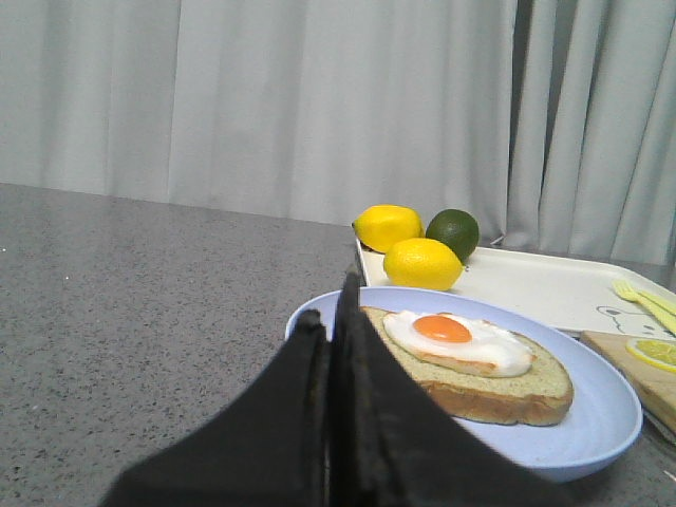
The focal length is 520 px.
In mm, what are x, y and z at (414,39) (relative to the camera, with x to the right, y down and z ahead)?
(108, -273, 745)

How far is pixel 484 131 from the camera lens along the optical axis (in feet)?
2.547

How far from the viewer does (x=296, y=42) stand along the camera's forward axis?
0.739 metres

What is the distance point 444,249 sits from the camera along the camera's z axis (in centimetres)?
52.4

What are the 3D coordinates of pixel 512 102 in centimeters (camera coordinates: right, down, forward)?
(25.8, -18.9, 77.3)

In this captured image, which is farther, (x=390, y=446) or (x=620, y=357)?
(x=620, y=357)

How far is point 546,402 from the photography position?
0.316 metres

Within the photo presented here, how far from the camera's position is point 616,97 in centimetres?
77.9

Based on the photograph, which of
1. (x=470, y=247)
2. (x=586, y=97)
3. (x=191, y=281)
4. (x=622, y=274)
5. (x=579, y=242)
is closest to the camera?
(x=191, y=281)

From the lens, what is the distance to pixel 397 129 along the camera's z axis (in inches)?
30.55

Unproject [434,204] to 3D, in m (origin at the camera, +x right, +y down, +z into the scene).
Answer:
(0.151, -0.041, 0.816)

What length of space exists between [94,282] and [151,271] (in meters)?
0.056

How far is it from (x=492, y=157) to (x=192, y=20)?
18.65 inches

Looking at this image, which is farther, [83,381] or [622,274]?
[622,274]

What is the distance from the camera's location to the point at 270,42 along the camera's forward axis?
73.5cm

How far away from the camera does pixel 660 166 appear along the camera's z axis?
81.2cm

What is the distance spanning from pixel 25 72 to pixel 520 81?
706 mm

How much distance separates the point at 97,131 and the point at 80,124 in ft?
0.083

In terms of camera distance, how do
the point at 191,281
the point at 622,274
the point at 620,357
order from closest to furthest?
1. the point at 620,357
2. the point at 191,281
3. the point at 622,274

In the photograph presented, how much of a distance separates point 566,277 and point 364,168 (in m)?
0.321

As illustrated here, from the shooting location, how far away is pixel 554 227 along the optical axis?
2.703ft

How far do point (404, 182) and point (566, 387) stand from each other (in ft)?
1.644

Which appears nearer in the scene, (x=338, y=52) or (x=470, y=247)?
(x=470, y=247)
